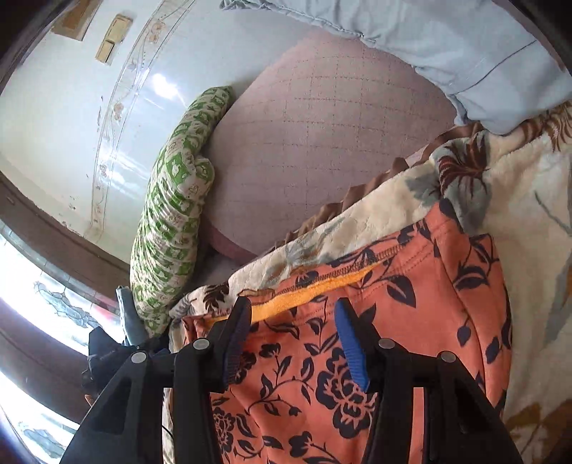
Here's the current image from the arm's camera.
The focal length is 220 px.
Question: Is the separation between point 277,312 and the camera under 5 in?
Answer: no

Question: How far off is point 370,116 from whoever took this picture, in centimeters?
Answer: Around 24.3 cm.

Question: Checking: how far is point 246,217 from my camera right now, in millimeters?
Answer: About 399 mm.

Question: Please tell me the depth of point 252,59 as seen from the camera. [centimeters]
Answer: I'd say 40.8 cm.

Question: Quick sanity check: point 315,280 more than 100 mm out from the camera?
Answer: yes

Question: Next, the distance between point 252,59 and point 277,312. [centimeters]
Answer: About 57.8 cm, straight-line.

